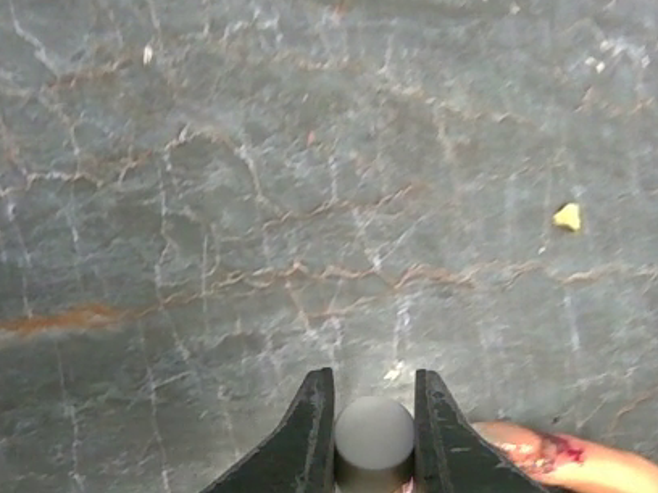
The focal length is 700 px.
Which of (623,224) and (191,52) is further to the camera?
(623,224)

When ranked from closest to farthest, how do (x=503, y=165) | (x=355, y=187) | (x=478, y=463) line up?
(x=478, y=463), (x=355, y=187), (x=503, y=165)

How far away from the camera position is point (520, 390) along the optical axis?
227mm

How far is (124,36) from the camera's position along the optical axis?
175 mm

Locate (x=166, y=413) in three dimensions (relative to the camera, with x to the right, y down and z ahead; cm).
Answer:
(-3.8, 4.0, 16.7)

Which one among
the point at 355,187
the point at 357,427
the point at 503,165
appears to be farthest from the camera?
the point at 503,165

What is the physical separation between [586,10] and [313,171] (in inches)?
5.66

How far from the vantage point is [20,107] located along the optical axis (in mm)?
161

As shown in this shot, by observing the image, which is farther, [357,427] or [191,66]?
[191,66]

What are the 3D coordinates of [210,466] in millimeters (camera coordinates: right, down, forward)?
(-29, 54, 171)

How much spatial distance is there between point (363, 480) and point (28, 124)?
0.351 ft

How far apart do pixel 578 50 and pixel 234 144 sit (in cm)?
14.9

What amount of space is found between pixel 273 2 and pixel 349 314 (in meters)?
0.09

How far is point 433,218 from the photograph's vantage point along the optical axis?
0.22 m

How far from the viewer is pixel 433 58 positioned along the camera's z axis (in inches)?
8.82

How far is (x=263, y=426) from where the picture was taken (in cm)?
17.9

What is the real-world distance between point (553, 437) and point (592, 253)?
0.08m

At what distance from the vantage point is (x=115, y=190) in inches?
6.64

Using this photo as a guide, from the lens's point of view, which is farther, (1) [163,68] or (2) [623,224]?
(2) [623,224]

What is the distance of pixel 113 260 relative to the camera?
16.6 centimetres

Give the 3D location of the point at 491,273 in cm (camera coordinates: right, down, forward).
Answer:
(5.4, 0.9, 22.6)

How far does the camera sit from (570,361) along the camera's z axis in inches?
9.49

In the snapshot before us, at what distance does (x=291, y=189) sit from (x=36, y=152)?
6.3cm
